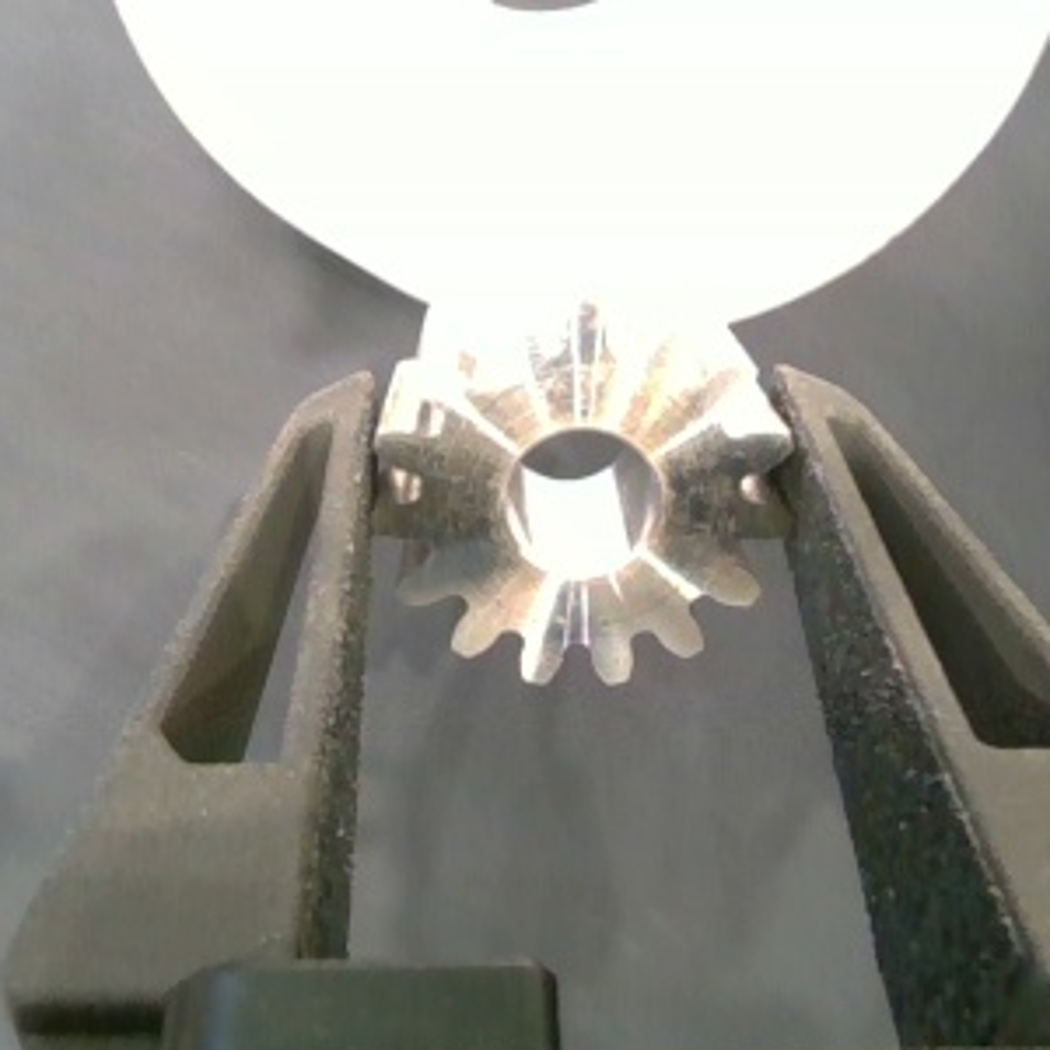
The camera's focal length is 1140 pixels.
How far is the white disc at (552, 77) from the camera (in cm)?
17.1
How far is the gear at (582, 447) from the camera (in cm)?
11.4
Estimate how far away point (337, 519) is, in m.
0.096
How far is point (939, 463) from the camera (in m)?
0.187
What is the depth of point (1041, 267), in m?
0.180
